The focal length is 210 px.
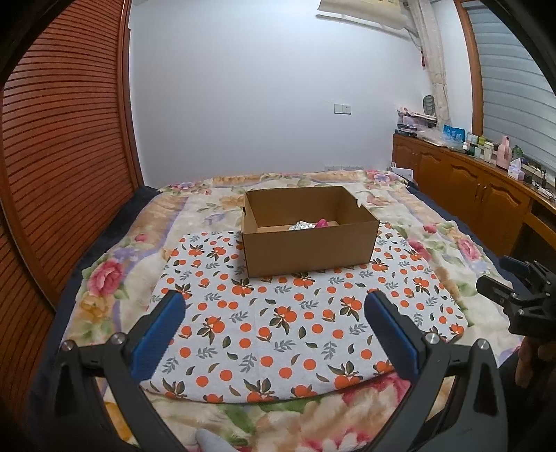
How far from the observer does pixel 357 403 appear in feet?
0.793

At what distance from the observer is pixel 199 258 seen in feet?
1.810

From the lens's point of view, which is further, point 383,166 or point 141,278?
point 383,166

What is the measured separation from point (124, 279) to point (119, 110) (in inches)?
31.34

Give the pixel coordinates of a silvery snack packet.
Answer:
(301,226)

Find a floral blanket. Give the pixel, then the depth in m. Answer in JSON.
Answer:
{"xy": [115, 274], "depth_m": 0.425}

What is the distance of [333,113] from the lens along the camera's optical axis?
1.714 meters

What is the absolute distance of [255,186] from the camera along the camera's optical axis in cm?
108.9

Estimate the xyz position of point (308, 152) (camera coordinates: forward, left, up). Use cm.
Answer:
(189.4, -30.7, 73.5)

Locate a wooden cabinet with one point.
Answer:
(487, 198)

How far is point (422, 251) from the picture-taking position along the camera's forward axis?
55.8cm

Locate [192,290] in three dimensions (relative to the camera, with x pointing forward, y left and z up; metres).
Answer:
(0.450, 0.191, -0.137)

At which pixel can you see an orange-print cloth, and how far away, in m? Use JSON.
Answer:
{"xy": [263, 333], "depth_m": 0.356}

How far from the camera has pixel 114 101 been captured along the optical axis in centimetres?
61.7

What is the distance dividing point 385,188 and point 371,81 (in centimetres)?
135.3

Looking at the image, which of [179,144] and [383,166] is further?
[383,166]

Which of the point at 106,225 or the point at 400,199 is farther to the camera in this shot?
the point at 400,199

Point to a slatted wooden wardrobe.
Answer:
(62, 156)

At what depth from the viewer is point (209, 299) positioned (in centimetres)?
43.0

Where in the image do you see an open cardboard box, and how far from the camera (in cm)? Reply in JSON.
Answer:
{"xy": [309, 249], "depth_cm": 45.8}

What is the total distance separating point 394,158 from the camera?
6.267ft

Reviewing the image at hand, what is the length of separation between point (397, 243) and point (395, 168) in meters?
1.569

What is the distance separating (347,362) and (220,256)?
1.341 feet
